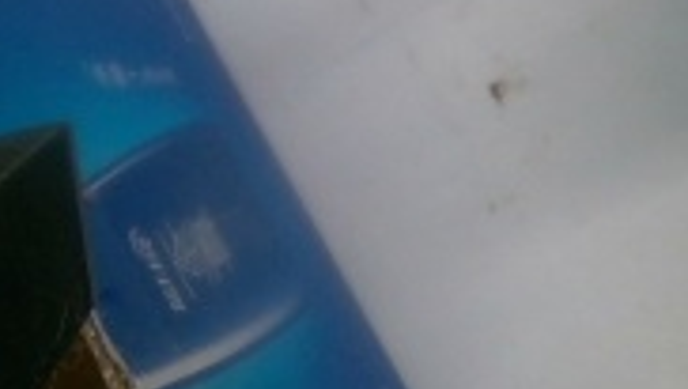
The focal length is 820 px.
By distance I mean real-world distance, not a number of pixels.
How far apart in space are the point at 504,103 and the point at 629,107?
0.044m

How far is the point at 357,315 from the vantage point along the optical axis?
0.997ft

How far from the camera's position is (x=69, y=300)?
0.097 metres

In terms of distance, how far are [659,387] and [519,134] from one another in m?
0.105

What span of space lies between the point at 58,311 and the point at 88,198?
3.40 inches

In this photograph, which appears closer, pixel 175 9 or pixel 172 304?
pixel 172 304

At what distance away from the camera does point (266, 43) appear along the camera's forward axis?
0.307m

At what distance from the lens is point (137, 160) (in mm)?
205

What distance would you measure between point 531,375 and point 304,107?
131 millimetres

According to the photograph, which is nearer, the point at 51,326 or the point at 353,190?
the point at 51,326

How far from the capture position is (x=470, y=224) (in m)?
0.303

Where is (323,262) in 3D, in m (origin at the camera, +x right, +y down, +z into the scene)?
(-0.007, 0.024, 0.298)

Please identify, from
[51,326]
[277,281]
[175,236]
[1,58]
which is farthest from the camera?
[277,281]

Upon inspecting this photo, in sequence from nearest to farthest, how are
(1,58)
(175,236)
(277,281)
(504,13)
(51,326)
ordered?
1. (51,326)
2. (1,58)
3. (175,236)
4. (277,281)
5. (504,13)

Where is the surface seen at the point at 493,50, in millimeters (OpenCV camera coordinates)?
(54, -52, 291)

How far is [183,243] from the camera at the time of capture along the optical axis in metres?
0.206

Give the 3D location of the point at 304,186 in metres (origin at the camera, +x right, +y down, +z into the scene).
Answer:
(-0.015, -0.003, 0.313)

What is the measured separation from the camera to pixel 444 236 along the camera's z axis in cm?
30.5

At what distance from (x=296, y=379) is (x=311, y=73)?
0.402 feet

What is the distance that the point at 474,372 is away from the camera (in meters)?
0.311

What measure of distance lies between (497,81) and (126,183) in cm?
15.0

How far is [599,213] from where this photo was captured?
293 mm

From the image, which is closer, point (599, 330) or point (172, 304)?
point (172, 304)
